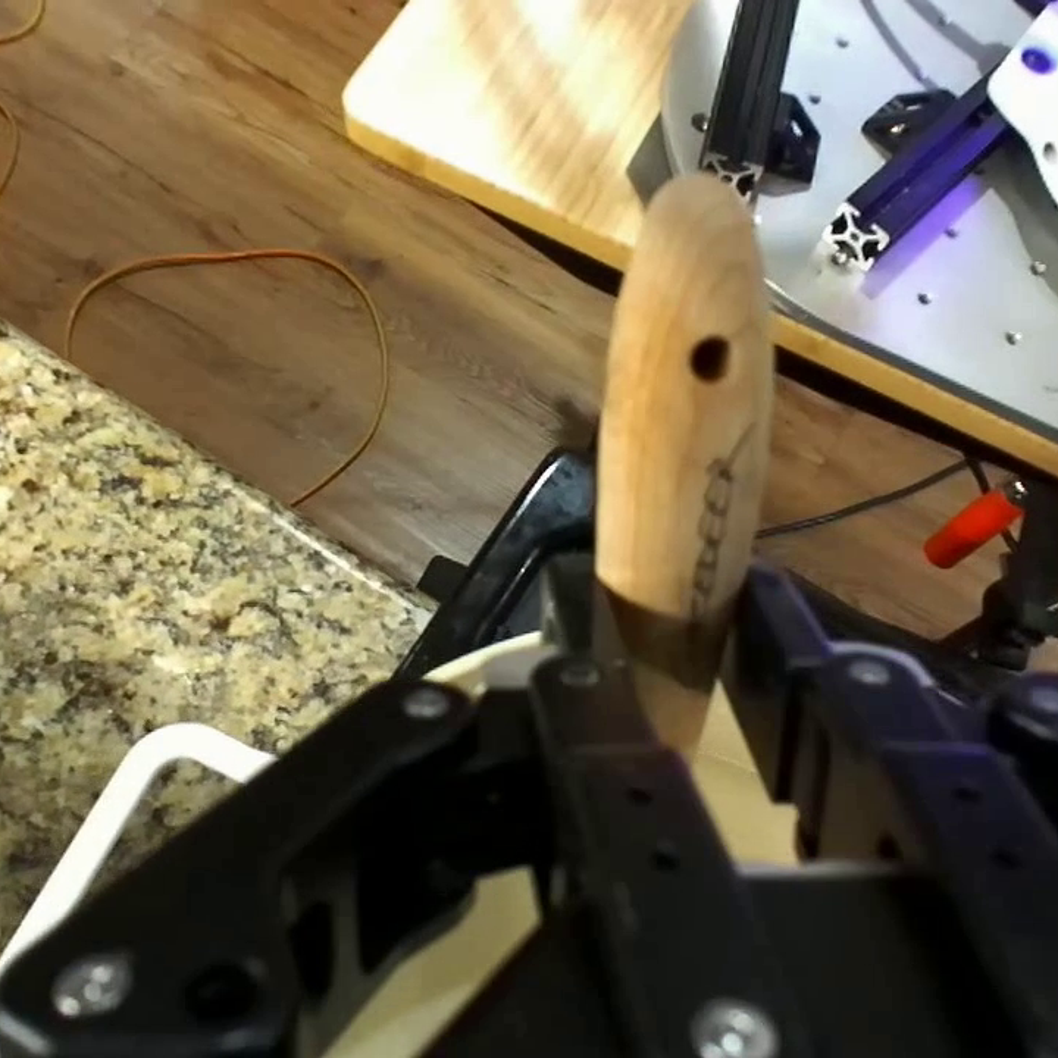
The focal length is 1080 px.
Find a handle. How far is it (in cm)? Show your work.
Pixel: (686, 354)
Endpoints: (597, 457), (765, 471)
Span in pixels = √((765 − 597)² + (471 − 457)²) = 169 px
Physical span ≈ 2.3 cm
Distance from the camera = focal length × physical span ÷ span in pixels = 1080 × 2.3 ÷ 169 = 14.7 cm
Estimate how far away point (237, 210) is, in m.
1.535
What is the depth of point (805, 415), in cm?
149.5
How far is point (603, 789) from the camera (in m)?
0.098
